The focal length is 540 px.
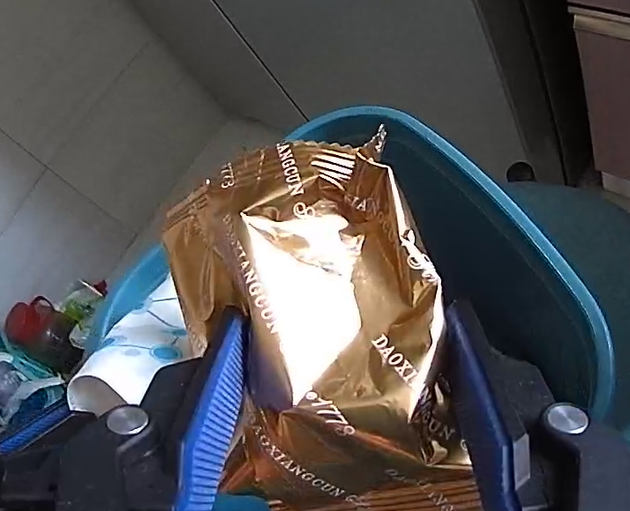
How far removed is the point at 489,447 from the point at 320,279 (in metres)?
0.05

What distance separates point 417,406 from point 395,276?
2.9cm

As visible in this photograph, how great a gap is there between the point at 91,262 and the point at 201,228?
1.36m

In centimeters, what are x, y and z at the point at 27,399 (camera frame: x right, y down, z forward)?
(-66.1, 35.0, 110.1)

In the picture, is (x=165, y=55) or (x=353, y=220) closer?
(x=353, y=220)

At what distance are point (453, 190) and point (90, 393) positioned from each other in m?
0.15

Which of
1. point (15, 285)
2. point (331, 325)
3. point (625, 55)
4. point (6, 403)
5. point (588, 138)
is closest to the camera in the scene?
point (331, 325)

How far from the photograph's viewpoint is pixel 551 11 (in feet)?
1.77

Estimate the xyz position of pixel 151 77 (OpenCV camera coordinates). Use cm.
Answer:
(-40.9, -42.8, 124.3)

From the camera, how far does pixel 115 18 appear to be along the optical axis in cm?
111.0

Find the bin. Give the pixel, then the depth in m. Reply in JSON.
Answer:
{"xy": [525, 245], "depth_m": 0.170}

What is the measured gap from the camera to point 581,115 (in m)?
0.69

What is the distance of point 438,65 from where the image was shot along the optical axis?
61.3cm

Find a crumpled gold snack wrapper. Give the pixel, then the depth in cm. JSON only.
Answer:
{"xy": [329, 316], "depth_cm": 11.3}

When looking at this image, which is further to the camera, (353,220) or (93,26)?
(93,26)

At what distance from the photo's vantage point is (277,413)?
110 mm

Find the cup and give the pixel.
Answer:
[135, 343]

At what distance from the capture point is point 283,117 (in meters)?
1.17

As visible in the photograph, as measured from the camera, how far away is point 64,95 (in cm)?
112.0

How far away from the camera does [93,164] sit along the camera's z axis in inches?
49.17
